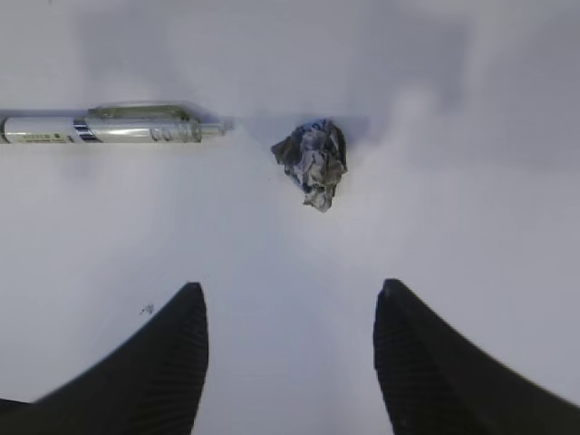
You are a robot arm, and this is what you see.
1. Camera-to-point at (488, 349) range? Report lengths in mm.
221
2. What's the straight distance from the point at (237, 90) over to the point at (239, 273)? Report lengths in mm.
87
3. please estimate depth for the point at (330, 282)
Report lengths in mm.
216
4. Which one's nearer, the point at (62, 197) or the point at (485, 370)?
point at (485, 370)
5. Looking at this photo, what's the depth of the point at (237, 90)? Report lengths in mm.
191
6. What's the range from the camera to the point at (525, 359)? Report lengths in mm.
221
